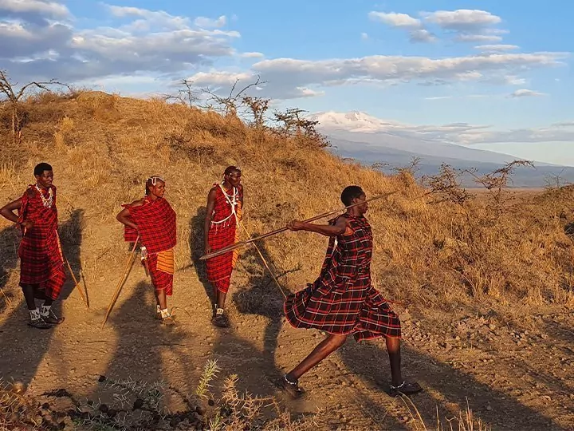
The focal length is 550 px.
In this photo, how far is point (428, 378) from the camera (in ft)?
16.7

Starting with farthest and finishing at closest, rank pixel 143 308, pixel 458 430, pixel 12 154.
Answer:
pixel 12 154 → pixel 143 308 → pixel 458 430

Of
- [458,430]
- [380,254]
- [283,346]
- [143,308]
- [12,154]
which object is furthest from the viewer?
[12,154]

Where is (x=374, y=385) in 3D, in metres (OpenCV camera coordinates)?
(0.79, 1.53, 4.93)

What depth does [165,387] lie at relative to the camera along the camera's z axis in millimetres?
4742

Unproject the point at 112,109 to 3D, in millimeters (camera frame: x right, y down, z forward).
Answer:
(-4747, -2878, 14906)

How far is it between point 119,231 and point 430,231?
5.37 meters

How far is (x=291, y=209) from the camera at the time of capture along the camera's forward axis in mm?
10141

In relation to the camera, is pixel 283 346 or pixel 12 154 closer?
pixel 283 346

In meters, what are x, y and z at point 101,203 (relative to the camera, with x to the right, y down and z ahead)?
(-3.37, -0.22, 9.94)

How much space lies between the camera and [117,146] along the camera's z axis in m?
12.7

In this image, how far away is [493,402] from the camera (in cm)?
457

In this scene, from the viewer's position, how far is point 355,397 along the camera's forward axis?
4.63 meters

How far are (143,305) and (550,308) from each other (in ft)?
17.5

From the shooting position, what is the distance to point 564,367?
17.3ft

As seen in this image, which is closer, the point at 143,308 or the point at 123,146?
the point at 143,308

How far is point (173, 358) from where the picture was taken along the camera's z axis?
5.53m

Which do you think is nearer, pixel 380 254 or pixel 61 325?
pixel 61 325

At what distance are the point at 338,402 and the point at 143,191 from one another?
22.8ft

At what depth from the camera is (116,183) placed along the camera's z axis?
10.7 metres

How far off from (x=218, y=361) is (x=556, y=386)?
123 inches

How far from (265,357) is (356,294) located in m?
1.66

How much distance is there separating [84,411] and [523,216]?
916 cm
